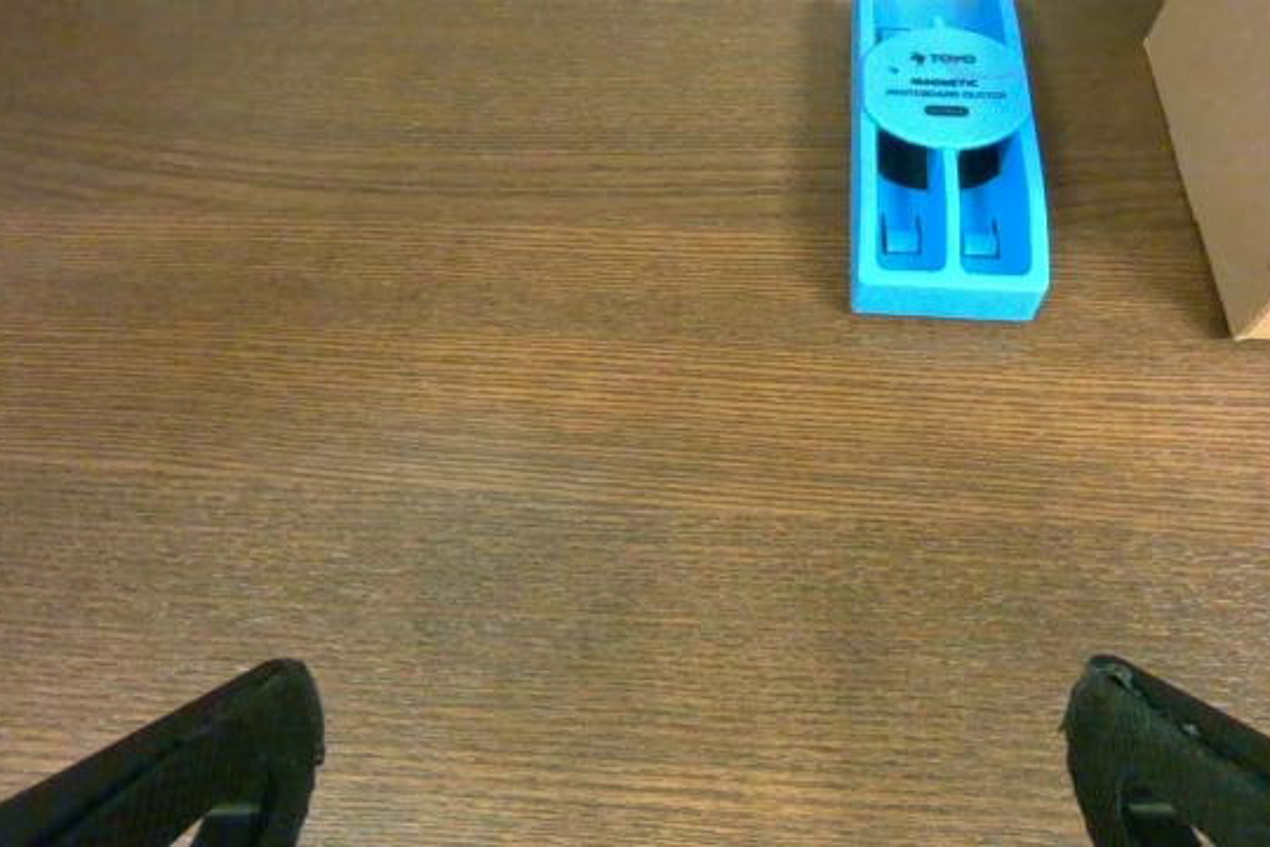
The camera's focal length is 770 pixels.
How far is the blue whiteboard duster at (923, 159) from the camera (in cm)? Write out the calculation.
True size ~ 5.5 cm
Endpoints: (852, 159), (1040, 159)
Size in pixels = 1040 - 852 = 188 px
Depth = focal length * true size / size in pixels = 770 * 5.5 / 188 = 22.5 cm
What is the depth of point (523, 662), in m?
0.186
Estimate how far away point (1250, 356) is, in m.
0.216
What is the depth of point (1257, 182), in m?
0.207
